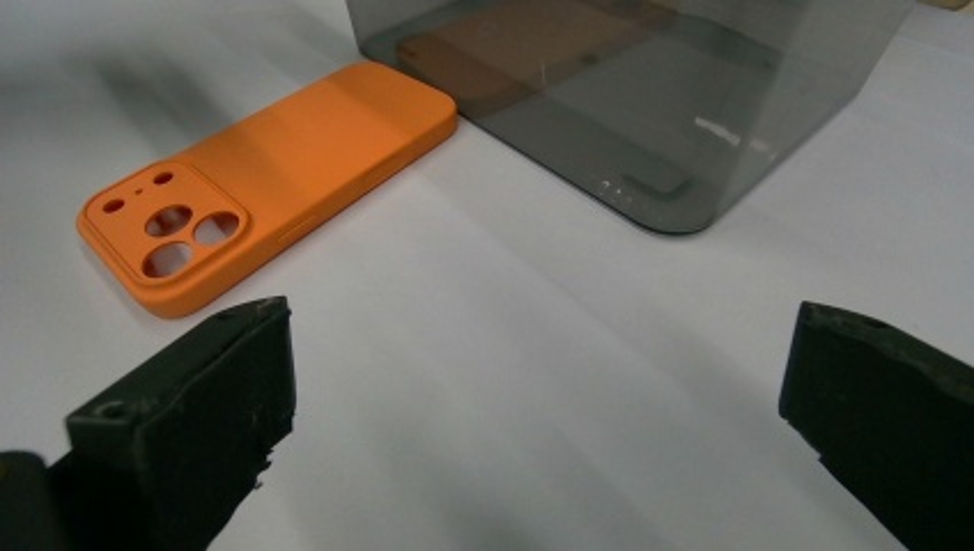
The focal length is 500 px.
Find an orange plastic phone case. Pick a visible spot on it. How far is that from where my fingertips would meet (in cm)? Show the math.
Where the fingertips would meet: at (526, 304), depth ≈ 11.2 cm
Orange plastic phone case: at (198, 219), depth ≈ 18.3 cm
Ahead = object depth − fingertip depth = 18.3 − 11.2 = 7.1 cm
Right of the fingertips ≈ -11.5 cm
Down from the fingertips ≈ -2.7 cm
Straight-line distance = √(ahead² + right² + down²) = √(7.1² + (-11.5)² + (-2.7)²) = 13.8 cm
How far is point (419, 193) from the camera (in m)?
0.207
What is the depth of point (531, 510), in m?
0.129
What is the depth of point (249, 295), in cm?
17.8
